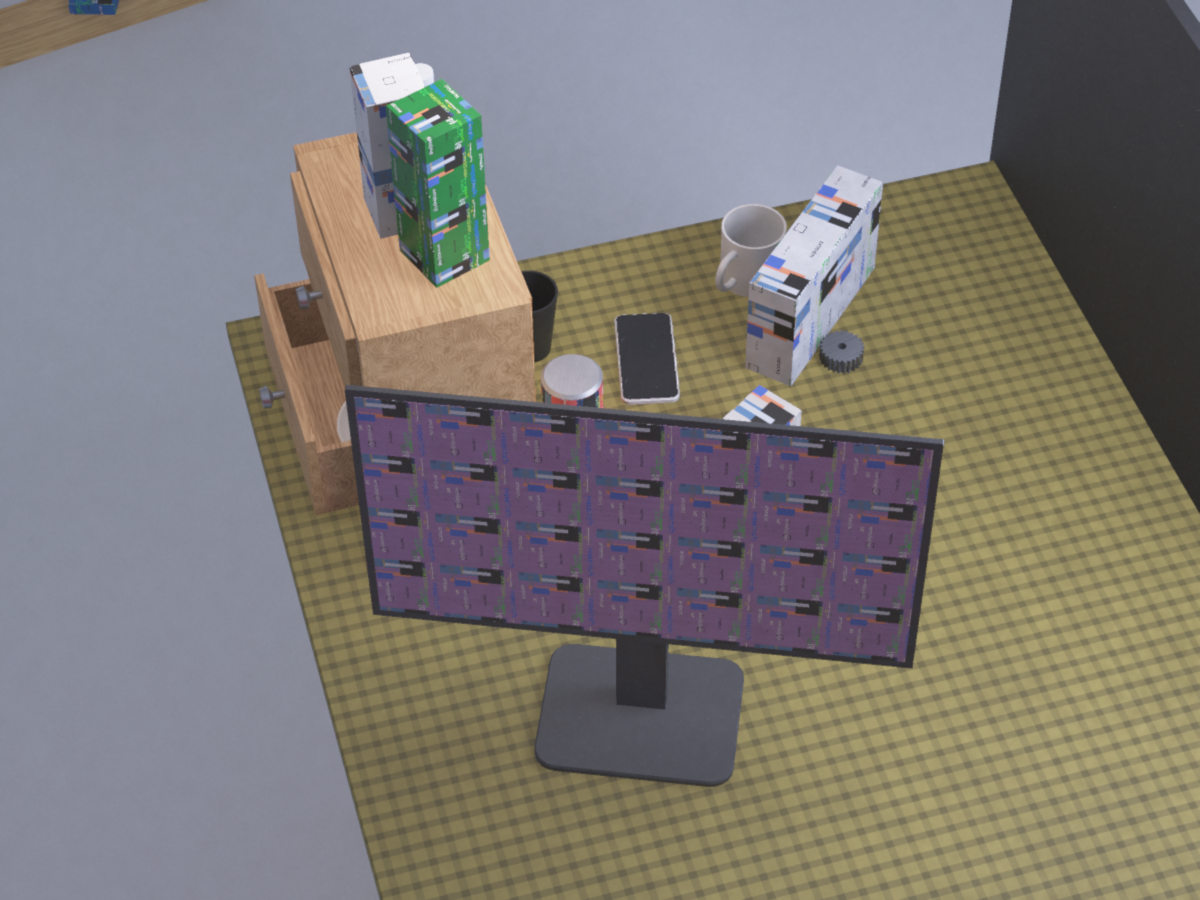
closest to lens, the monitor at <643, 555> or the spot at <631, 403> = The monitor at <643, 555>
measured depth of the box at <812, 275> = 3.06m
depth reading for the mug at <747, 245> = 3.29m
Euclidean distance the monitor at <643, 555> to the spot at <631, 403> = 0.55m
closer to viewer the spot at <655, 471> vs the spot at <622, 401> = The spot at <655, 471>
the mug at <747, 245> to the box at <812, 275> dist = 0.25m
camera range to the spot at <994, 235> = 3.32m
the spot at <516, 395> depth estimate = 2.91m
